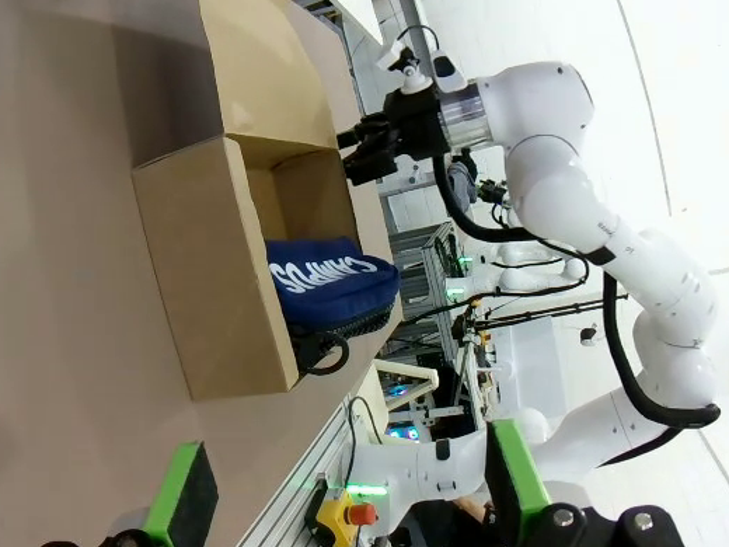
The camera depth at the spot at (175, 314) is 354 mm.
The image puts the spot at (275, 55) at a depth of 435 mm.
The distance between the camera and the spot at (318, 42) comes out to 823 mm.
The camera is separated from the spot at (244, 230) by 325 mm.
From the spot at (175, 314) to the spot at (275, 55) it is 252 mm.
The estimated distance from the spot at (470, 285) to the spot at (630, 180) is 2019 mm.
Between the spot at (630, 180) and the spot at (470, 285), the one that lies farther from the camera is the spot at (630, 180).
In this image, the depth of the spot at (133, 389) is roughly 307 mm.
